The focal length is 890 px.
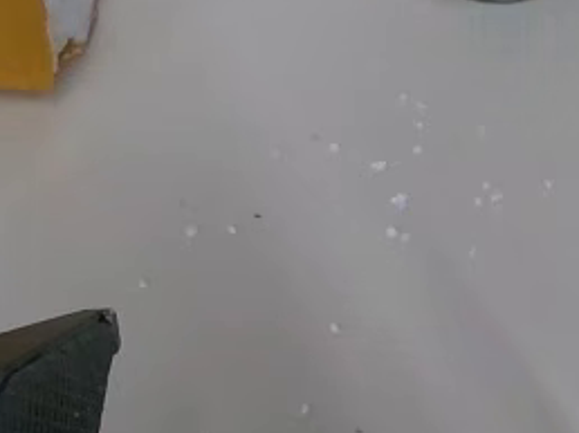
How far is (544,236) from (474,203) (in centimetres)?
1.9

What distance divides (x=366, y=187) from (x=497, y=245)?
1.42 inches

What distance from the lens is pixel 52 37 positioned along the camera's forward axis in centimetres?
23.0

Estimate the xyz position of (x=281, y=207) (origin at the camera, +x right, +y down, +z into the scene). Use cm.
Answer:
(-0.2, -0.2, 22.3)

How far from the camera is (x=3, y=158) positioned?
229 millimetres

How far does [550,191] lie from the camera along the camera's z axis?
0.23 metres

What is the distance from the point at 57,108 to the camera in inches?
9.40

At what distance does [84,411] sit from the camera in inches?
3.70

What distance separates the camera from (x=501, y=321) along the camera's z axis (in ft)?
0.68

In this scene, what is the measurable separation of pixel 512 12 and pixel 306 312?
122 mm

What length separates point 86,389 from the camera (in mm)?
95

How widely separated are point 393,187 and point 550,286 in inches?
1.84

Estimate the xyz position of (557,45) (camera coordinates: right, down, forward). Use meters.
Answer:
(0.079, -0.050, 0.260)

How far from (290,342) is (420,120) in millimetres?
76

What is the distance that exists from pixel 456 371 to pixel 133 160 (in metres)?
0.10

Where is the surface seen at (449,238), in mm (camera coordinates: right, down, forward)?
(40, 6, 219)

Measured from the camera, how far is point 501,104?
9.66 inches

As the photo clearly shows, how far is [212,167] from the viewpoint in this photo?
229mm
